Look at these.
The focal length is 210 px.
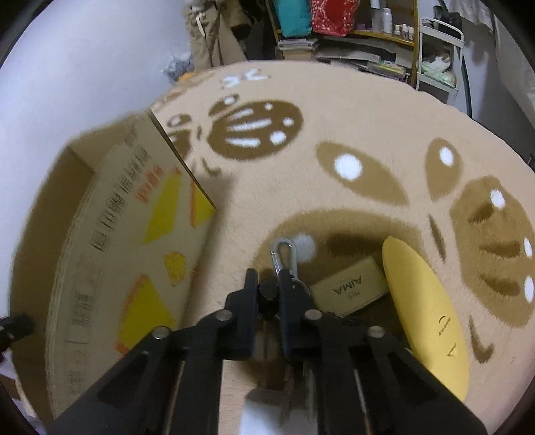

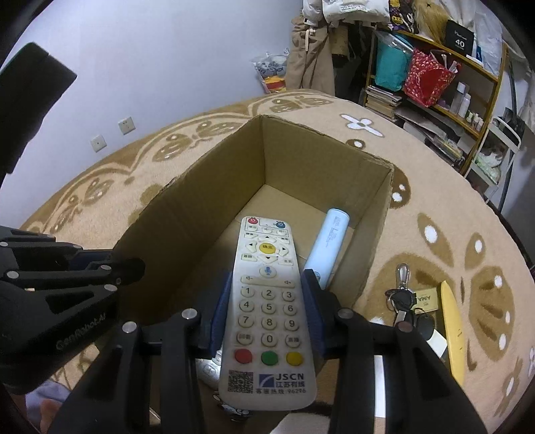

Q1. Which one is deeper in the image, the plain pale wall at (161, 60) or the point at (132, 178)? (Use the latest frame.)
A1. the plain pale wall at (161, 60)

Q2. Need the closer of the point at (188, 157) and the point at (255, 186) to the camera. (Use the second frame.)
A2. the point at (255, 186)

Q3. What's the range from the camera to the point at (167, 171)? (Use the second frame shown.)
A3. 0.313 metres

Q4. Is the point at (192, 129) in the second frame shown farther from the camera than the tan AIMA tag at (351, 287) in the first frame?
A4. yes

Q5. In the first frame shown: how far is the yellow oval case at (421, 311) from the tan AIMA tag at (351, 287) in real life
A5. 0.050 metres

